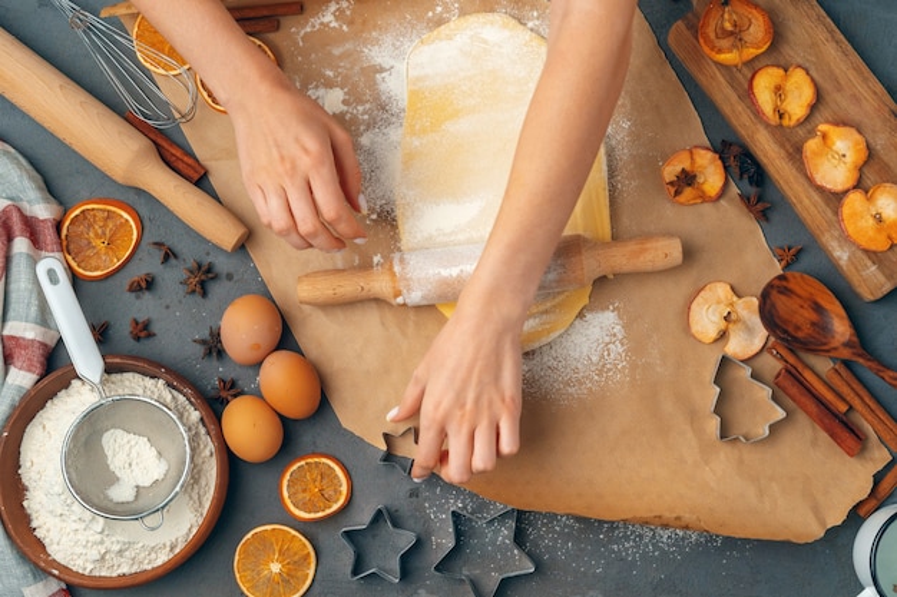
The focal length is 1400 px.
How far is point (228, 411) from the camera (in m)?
1.106
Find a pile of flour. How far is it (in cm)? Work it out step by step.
Position in the image: (90, 528)
Edges: (50, 400), (161, 563)
Size in the image = √((161 - 50)² + (563 - 400)²) = 197 px
True size ≈ 15.3 cm
Depth = focal length × true size / size in the image = 1400 × 15.3 / 197 = 108.7 cm
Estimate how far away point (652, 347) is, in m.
1.121
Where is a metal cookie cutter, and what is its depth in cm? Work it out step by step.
Position in the image: (748, 394)
Edges: (721, 355), (763, 438)
Size in the image = √((763 - 721)² + (438 - 355)²) = 93 px
True size ≈ 7.4 cm
Depth = focal length × true size / size in the image = 1400 × 7.4 / 93 = 111.4 cm
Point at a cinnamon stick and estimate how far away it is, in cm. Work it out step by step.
Position in the image: (820, 413)
Edges: (775, 374), (859, 450)
Size in the image = √((859 - 775)² + (450 - 374)²) = 113 px
True size ≈ 8.9 cm
Depth = focal length × true size / size in the image = 1400 × 8.9 / 113 = 110.3 cm
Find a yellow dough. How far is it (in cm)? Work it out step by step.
Position in the image: (479, 148)
Edges: (447, 25), (530, 348)
Size in the image = √((530 - 447)² + (348 - 25)²) = 333 px
True size ≈ 26.7 cm
Depth = focal length × true size / size in the image = 1400 × 26.7 / 333 = 112.3 cm
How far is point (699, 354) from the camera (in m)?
1.121
